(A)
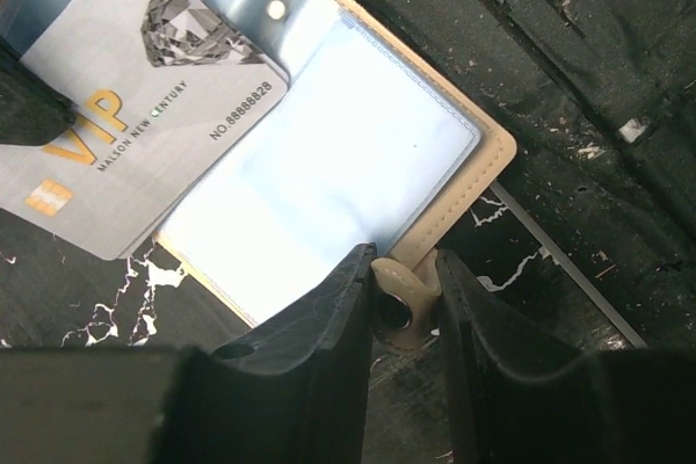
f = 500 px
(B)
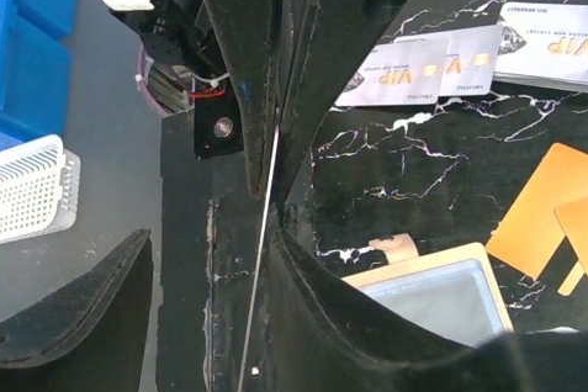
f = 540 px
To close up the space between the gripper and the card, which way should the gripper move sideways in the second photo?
right
